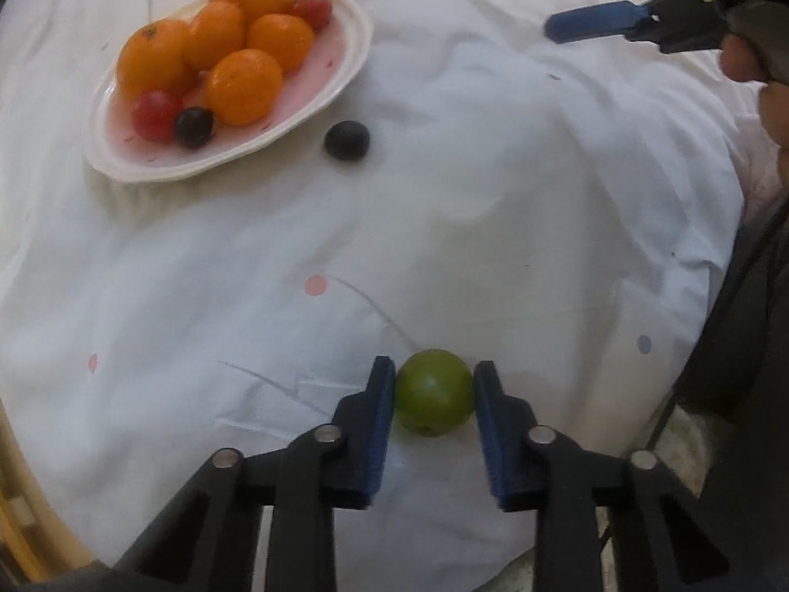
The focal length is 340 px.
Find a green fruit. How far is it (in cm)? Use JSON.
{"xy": [435, 386], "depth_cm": 11.3}
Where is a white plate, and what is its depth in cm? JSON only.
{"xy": [345, 54], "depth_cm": 16.7}
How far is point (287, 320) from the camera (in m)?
0.132
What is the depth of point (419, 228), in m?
0.150
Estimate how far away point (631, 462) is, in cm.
6.5
